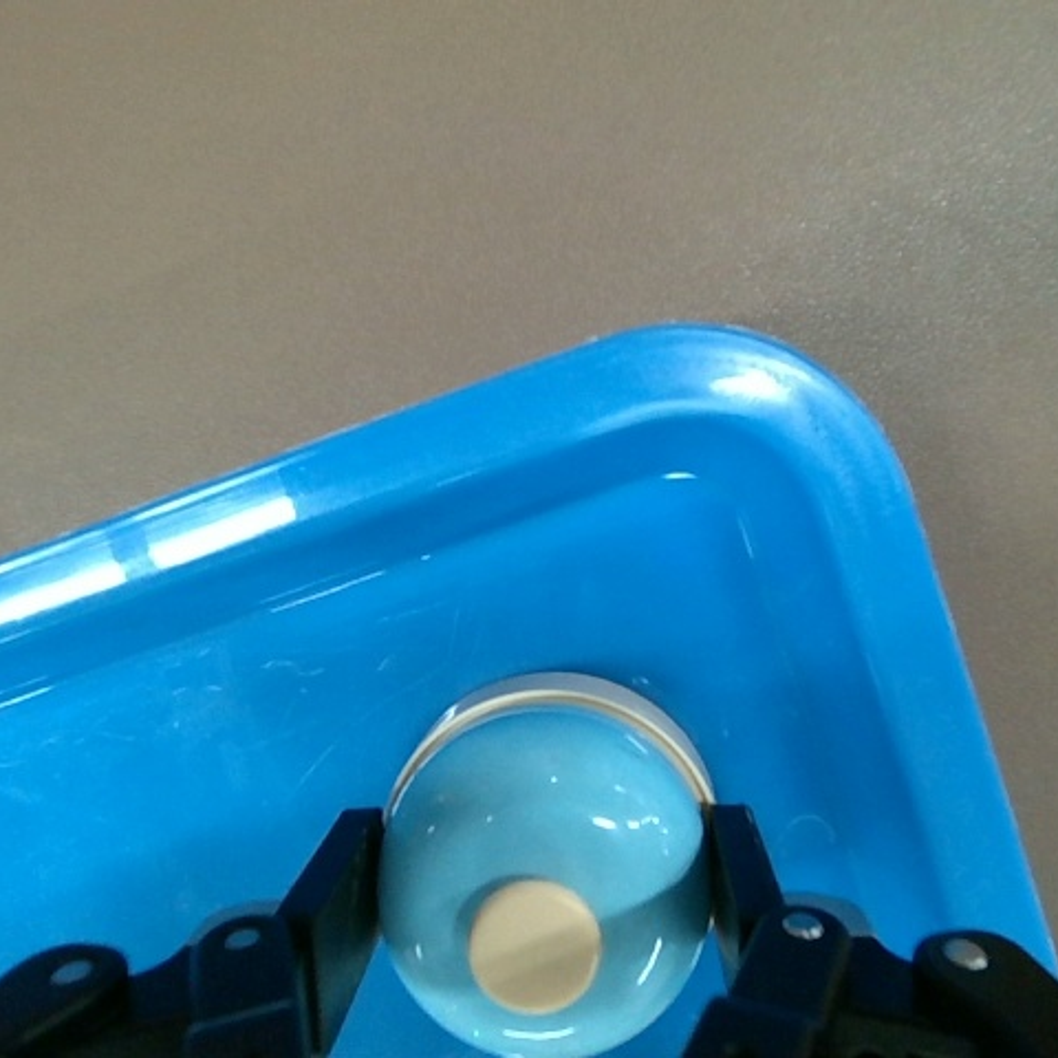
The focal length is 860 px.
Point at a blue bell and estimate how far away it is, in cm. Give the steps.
Pixel: (549, 849)
Edges: (382, 862), (706, 868)
Apparent size = sqrt((706 - 382)^2 + (868 - 862)^2) = 324 px
Actual size ≈ 5.3 cm
Distance = focal length * actual size / apparent size = 860 * 5.3 / 324 = 14.1 cm
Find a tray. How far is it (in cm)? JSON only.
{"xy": [860, 571], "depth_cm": 13.3}
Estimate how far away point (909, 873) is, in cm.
15.0
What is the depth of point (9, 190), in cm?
16.8
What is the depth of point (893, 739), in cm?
13.6
